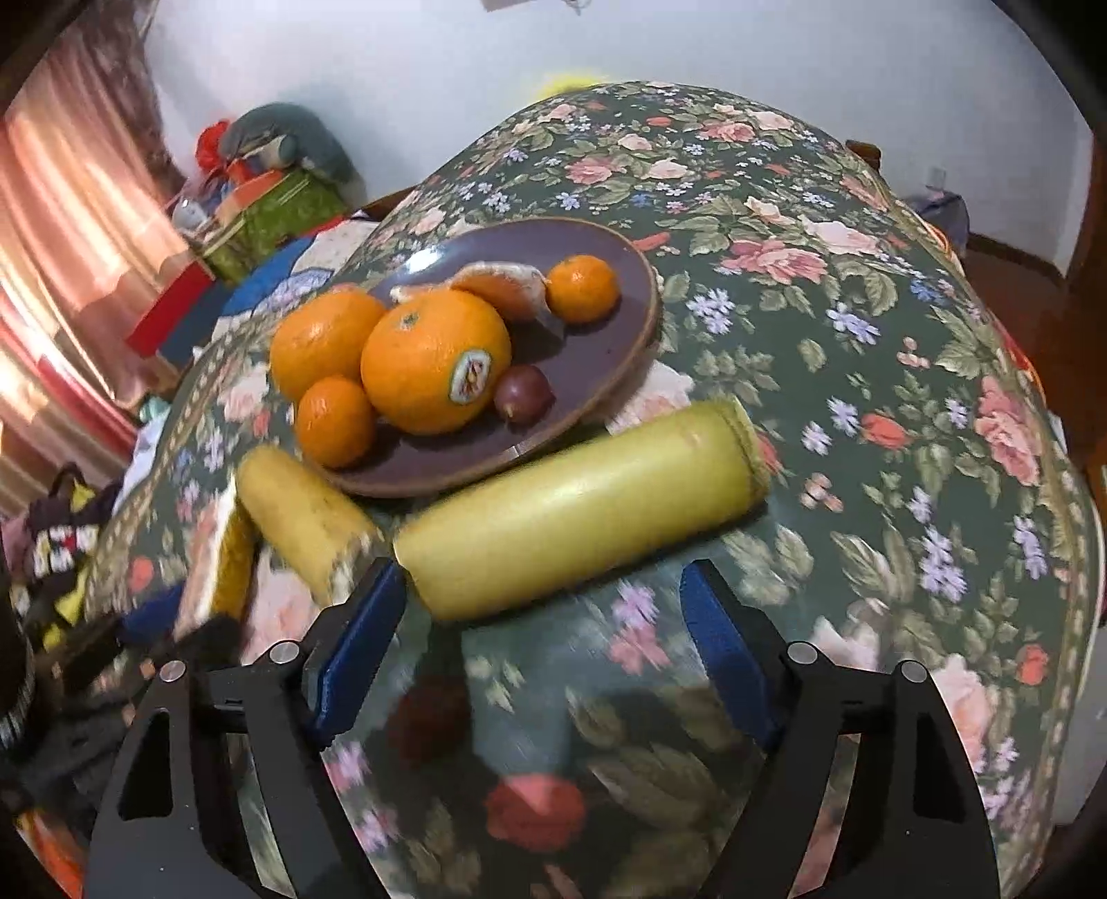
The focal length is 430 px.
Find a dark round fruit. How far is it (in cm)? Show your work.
Location: (524, 395)
Opposite edges: (501, 416), (543, 374)
Apparent span = sqrt((543 - 501)^2 + (416 - 374)^2) = 59 px
Real span: about 2.2 cm
Distance = focal length * real span / apparent span = 430 * 2.2 / 59 = 16.0 cm
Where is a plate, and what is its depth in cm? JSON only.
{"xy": [582, 366], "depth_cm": 17.1}
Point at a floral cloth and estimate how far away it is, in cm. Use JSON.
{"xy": [905, 478], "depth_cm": 11.5}
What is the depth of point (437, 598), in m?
0.116
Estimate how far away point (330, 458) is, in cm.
15.8
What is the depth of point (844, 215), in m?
0.216
